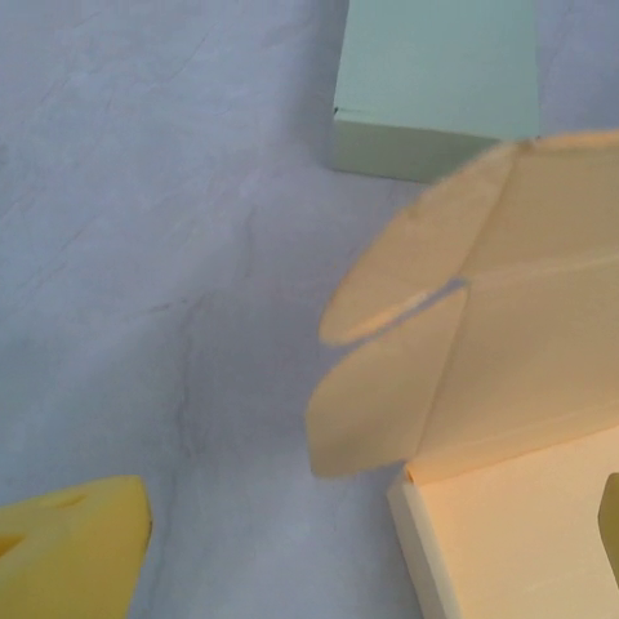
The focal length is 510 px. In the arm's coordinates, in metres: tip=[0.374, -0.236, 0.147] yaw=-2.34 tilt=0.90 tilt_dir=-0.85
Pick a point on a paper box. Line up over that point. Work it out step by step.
Paper box: at (551, 316)
Where the gripper would land: (340, 530)
Gap right in the picture ≈ 0.042 m
Gap up in the picture ≈ 0.041 m
Picture right, in the arm's axes = (cos(yaw), sin(yaw)) = (cos(-2.34), sin(-2.34)) = (-0.696, -0.718)
Picture up, in the arm's axes = (-sin(yaw), cos(yaw)) = (0.718, -0.696)
Move = gap right · picture right + gap up · picture up = 0.042 · (-0.696, -0.718) + 0.041 · (0.718, -0.696) = (0.000, -0.059) m
Goal = tip + move = (0.374, -0.236) + (0.000, -0.059) = (0.374, -0.295) m
Distance to move = √(0.000² + (-0.059)²) = 0.059 m
Lined up already (within 0.02 m)? 0.059 ≥ 0.02, so no
